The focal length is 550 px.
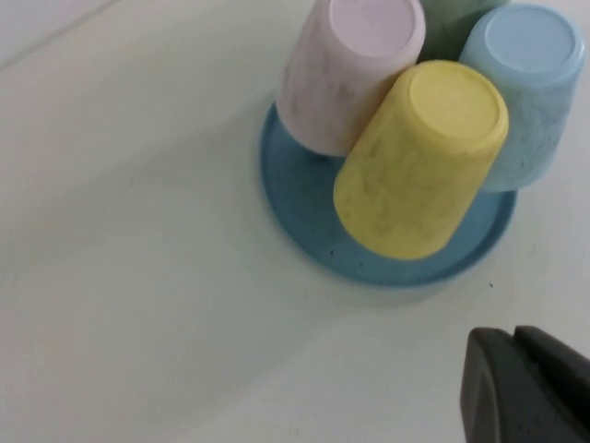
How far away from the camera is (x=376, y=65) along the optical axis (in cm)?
29.0

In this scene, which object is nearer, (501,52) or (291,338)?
(501,52)

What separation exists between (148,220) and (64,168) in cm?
7.7

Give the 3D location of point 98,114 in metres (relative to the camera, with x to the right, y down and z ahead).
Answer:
(-0.152, -0.090, 0.440)

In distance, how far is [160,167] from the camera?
426 millimetres

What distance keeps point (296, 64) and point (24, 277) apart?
234 millimetres

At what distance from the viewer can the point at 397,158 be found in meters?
0.280

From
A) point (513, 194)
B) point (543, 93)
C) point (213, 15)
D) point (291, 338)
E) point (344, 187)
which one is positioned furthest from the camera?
point (213, 15)

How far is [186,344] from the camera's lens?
37.4 centimetres

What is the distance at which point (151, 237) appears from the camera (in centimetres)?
40.3

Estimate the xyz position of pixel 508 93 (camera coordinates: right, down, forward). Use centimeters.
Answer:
(11.4, -7.2, 29.6)

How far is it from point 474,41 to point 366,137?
0.264 feet

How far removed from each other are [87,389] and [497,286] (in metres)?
0.289

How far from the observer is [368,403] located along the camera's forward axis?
365 millimetres

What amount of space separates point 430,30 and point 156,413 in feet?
0.947

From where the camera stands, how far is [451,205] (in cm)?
29.4

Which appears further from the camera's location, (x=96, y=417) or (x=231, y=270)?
(x=231, y=270)

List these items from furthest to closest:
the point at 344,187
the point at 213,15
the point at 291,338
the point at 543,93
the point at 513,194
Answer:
the point at 213,15 > the point at 513,194 > the point at 291,338 > the point at 344,187 > the point at 543,93

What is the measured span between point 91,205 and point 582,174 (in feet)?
1.247

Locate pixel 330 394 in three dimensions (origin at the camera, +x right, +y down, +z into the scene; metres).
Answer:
(0.026, 0.108, 0.366)

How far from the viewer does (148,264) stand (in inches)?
15.54

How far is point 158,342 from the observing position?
373 millimetres

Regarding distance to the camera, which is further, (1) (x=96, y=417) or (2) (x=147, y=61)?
(2) (x=147, y=61)
